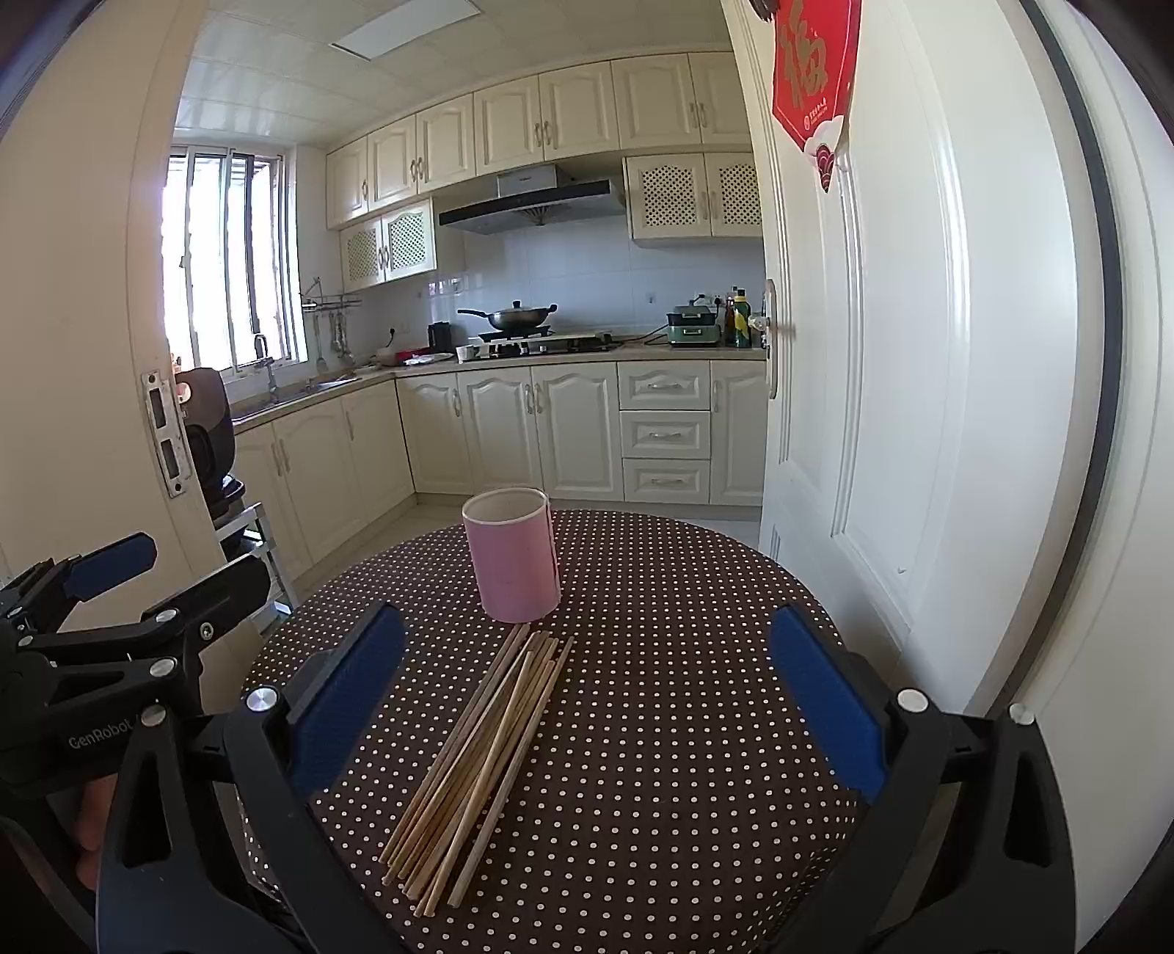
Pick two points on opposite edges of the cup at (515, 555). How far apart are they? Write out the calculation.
True size ≈ 7.6 cm
Edges: (471, 561), (555, 550)
Size in pixels = √((555 - 471)² + (561 - 550)²) = 85 px
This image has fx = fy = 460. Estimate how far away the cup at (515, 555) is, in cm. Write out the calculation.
Distance = focal length × true size / size in pixels = 460 × 7.6 / 85 = 41.1 cm
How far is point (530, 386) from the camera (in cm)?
204.2
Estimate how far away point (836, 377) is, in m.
0.56
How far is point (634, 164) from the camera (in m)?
1.74
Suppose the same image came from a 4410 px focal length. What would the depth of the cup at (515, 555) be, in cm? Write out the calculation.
Distance = focal length × true size / size in pixels = 4410 × 7.6 / 85 = 394.3 cm
